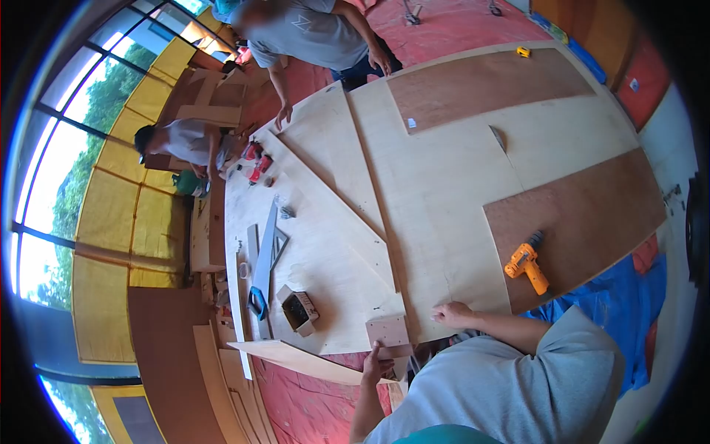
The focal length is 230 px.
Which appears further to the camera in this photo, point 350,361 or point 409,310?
point 350,361

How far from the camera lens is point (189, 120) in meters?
0.991

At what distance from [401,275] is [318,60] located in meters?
1.123

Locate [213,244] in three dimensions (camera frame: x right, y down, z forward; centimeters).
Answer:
(-149.7, 15.2, 205.9)

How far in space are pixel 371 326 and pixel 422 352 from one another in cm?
22.1

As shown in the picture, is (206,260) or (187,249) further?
(187,249)

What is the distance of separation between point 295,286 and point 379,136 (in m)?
0.752

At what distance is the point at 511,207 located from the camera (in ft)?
2.160

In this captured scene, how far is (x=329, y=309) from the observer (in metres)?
0.867

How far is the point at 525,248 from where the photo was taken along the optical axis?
57.9cm

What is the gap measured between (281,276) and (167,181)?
274.9cm

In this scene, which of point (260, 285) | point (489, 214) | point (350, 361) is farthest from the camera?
point (350, 361)

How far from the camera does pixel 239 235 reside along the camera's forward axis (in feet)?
3.921

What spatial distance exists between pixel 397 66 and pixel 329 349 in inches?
59.47

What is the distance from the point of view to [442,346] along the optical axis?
56.8 cm

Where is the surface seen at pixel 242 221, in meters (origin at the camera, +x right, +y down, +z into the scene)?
(-0.657, -0.047, 1.201)

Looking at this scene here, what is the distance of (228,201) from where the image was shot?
130.5 cm

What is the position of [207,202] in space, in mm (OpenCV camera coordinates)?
(-1691, -309, 2173)

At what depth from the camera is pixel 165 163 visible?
87.45 inches

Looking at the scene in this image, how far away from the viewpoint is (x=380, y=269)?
0.790 metres

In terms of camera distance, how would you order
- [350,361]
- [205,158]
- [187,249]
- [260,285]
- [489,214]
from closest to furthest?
1. [489,214]
2. [260,285]
3. [205,158]
4. [350,361]
5. [187,249]

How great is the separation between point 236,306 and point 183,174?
1821mm

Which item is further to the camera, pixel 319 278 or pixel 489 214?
pixel 319 278
